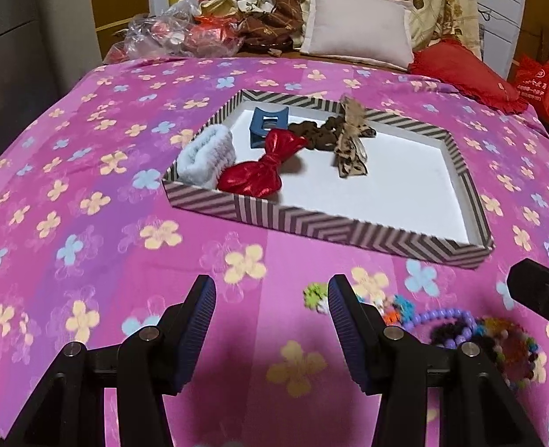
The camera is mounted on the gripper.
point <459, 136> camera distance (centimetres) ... 40.2
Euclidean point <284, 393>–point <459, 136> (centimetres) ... 49.8
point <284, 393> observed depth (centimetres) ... 16.3
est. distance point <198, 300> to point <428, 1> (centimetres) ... 122.0
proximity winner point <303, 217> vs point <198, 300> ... point <198, 300>
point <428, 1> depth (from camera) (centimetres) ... 65.9
